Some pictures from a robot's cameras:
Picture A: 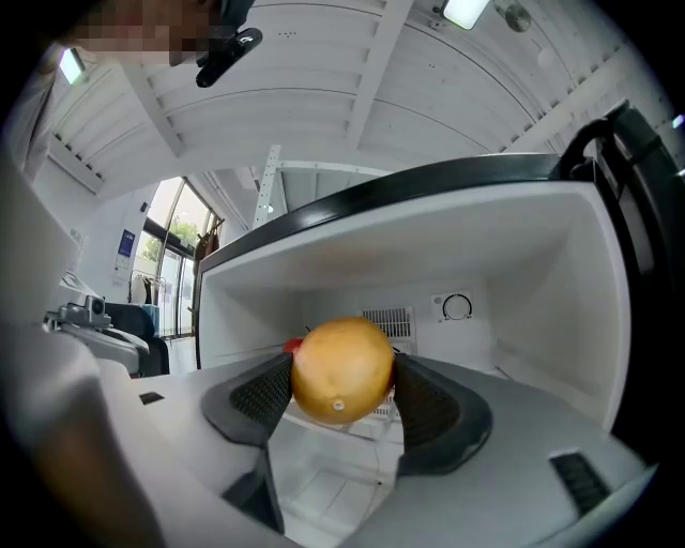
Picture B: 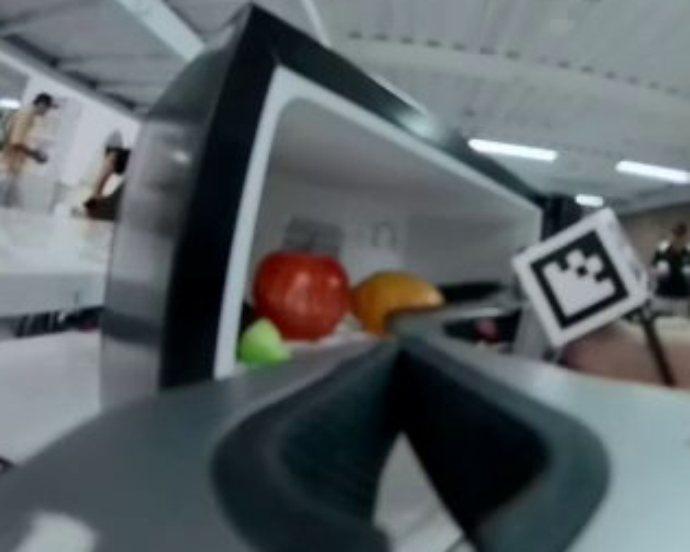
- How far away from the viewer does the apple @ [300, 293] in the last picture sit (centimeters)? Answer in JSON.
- {"answer_cm": 25.1}
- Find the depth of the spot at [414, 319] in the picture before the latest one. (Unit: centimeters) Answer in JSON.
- {"answer_cm": 24.6}
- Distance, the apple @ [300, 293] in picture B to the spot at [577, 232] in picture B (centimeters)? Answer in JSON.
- {"answer_cm": 19.8}
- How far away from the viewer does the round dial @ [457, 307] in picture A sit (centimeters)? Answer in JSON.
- {"answer_cm": 21.8}
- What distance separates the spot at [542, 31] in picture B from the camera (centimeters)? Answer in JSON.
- {"answer_cm": 170.0}
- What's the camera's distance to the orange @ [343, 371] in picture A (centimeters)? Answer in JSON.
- {"answer_cm": 7.4}
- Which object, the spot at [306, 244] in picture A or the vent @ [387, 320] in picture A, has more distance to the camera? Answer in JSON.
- {"answer": "vent @ [387, 320] in picture A"}
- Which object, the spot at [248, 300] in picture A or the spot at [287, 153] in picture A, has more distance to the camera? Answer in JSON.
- {"answer": "spot at [287, 153] in picture A"}
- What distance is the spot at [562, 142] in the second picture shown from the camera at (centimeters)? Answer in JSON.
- {"answer_cm": 355.5}
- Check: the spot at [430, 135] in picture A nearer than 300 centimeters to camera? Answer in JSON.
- {"answer": true}
